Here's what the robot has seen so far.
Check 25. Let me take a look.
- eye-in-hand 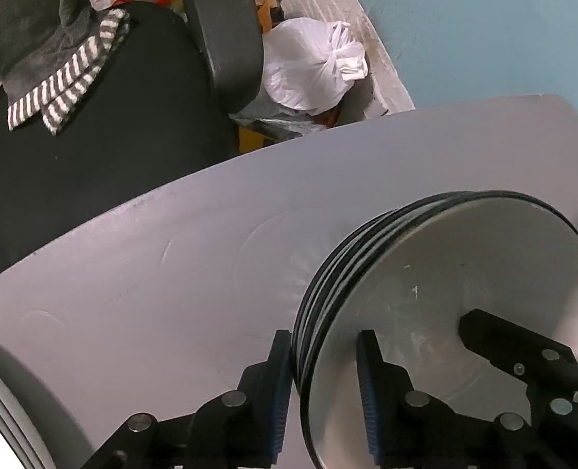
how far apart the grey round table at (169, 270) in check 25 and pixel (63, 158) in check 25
34.9 cm

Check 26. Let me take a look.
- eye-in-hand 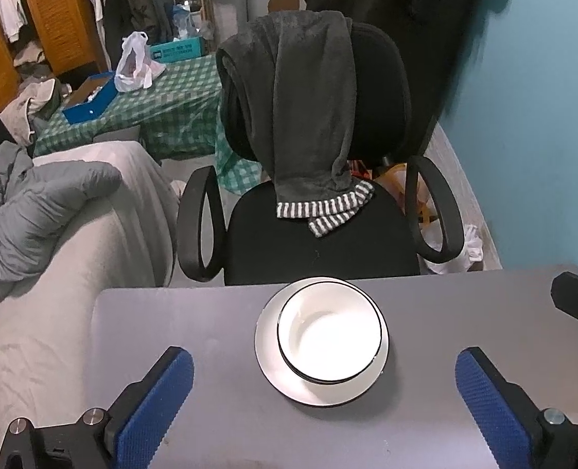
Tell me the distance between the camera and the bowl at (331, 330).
31.7 cm

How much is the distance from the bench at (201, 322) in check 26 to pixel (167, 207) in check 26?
90.2 cm

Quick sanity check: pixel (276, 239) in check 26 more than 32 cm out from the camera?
yes

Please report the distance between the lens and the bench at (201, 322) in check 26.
43.2 cm

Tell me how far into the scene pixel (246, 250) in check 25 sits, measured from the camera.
15.3 cm

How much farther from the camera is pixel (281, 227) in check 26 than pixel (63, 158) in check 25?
42.0 cm

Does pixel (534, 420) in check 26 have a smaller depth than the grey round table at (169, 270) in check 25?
yes

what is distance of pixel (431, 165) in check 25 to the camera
16.3 cm

